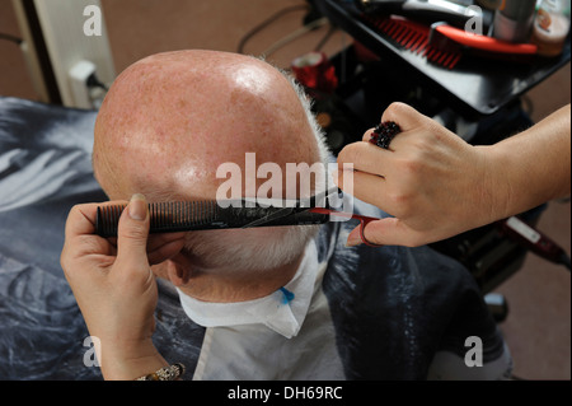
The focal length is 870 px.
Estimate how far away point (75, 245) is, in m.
0.68
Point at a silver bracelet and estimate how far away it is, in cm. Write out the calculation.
Pixel: (165, 373)
Edges: (135, 379), (183, 369)
Size in the image = sqrt((183 - 135)^2 + (379 - 369)^2) = 49 px
True size: about 4.0 cm
Distance = focal length * true size / size in the image = 870 * 4.0 / 49 = 71.0 cm
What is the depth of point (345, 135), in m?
1.00
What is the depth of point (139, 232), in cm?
66.7
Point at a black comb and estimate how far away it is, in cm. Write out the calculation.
Pixel: (202, 215)
Edges: (98, 218), (327, 215)
Size in the image = sqrt((327 - 98)^2 + (218 - 215)^2) = 229 px
True size: about 18.0 cm
Distance = focal length * true size / size in the image = 870 * 18.0 / 229 = 68.4 cm
